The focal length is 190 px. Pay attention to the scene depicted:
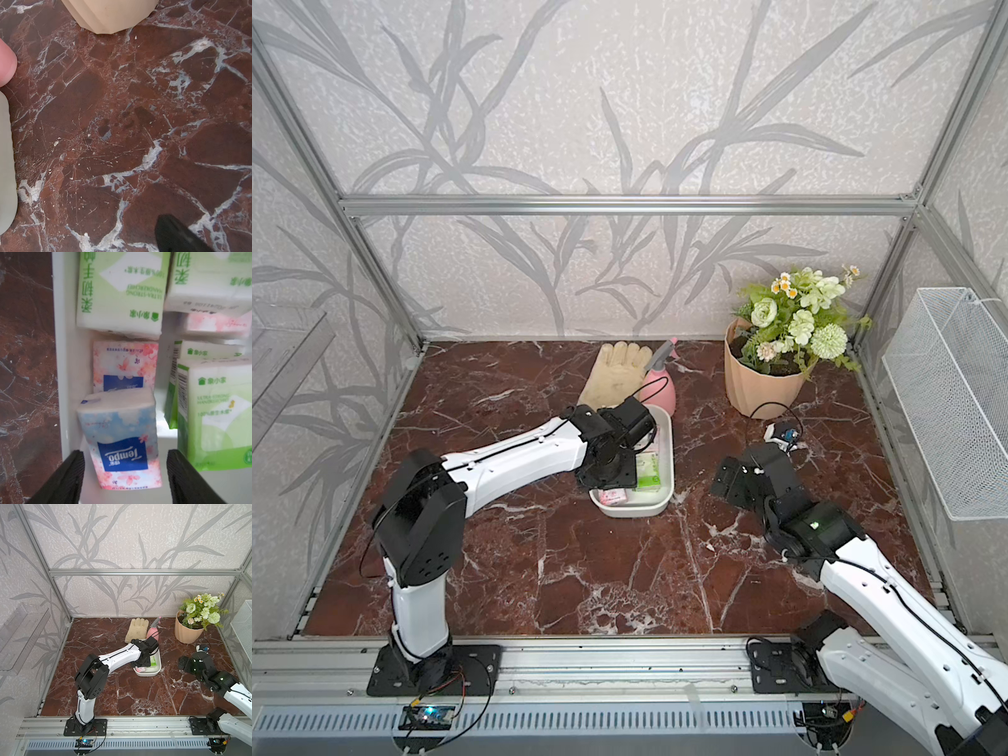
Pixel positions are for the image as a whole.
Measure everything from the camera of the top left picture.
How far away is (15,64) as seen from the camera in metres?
0.299

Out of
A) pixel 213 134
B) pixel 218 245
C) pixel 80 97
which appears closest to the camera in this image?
pixel 218 245

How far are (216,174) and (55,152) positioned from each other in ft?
0.656

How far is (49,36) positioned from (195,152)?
0.293 meters

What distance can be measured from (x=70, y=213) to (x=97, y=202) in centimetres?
4.0

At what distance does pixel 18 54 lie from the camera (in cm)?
31.4

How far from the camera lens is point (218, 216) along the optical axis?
24.2cm

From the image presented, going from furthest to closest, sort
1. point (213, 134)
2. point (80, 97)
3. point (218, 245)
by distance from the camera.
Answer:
point (80, 97), point (213, 134), point (218, 245)

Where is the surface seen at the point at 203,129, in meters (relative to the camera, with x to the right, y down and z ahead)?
(0.087, 0.003, 0.264)

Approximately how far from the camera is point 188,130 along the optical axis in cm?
26.5

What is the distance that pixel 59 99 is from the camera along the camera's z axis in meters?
0.285

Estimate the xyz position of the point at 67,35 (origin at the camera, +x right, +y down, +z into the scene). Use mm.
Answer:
(-104, -153, 315)

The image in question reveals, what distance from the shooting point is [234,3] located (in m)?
0.304

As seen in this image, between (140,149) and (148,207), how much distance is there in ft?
0.211

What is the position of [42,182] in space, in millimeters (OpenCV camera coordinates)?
(-122, 79, 255)

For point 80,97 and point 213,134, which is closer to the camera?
point 213,134

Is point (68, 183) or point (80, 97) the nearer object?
point (68, 183)

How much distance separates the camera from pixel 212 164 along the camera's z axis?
0.254 m

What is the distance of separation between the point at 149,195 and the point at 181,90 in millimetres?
134

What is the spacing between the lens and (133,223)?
240mm

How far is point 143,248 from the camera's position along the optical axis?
0.767 ft

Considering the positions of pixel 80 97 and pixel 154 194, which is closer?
pixel 154 194

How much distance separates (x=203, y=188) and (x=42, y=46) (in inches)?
12.51
